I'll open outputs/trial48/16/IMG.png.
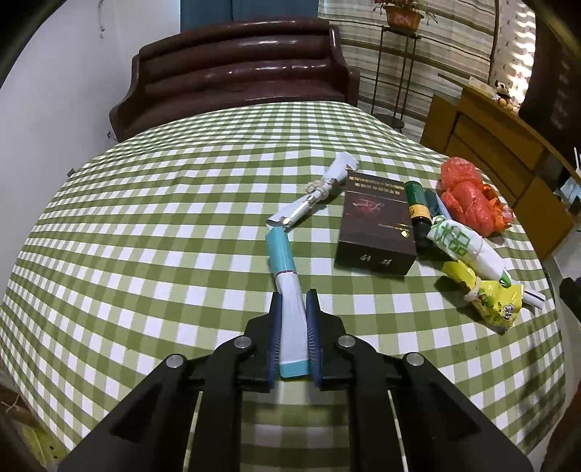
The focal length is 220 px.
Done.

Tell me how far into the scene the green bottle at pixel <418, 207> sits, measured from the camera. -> 16.5 cm
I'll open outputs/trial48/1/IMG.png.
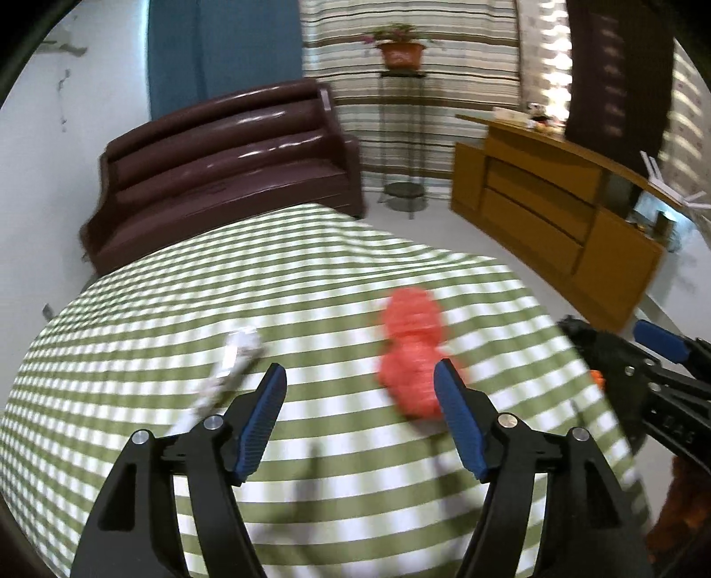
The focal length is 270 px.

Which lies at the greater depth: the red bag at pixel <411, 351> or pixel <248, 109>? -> pixel <248, 109>
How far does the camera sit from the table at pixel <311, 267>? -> 32.3 cm
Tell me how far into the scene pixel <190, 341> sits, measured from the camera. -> 22.3 cm
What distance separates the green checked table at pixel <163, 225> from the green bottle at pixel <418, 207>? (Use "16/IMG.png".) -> 22.6 cm
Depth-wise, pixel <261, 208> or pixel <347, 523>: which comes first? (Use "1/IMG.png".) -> pixel <347, 523>
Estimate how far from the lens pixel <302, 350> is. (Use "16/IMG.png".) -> 10.7 cm
